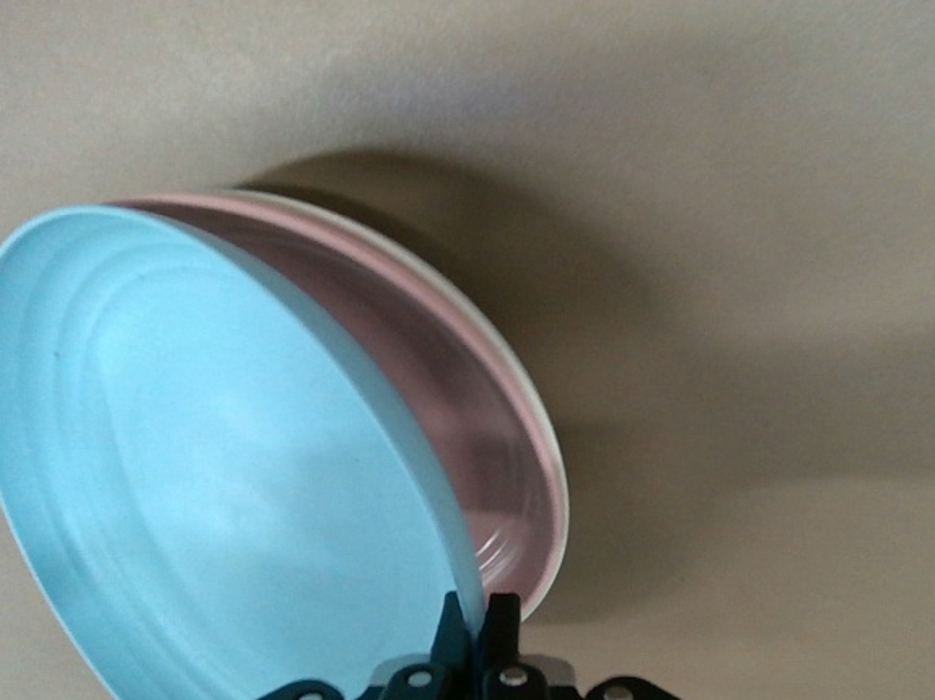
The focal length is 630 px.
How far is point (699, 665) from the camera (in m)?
0.260
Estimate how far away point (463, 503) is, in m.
0.203
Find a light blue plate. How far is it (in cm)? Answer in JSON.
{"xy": [212, 489], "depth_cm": 18.5}
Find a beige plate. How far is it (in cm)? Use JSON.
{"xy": [562, 518], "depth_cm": 18.8}
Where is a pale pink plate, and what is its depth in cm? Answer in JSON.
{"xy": [491, 424], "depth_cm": 19.3}
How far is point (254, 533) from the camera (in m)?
0.186
